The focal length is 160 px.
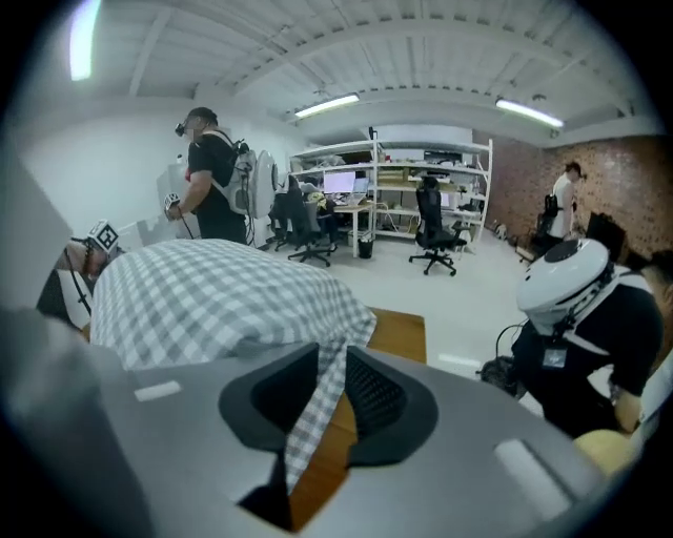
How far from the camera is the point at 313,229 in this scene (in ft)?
6.748

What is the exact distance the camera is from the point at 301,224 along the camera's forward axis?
6.516 ft

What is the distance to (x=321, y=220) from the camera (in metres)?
2.102
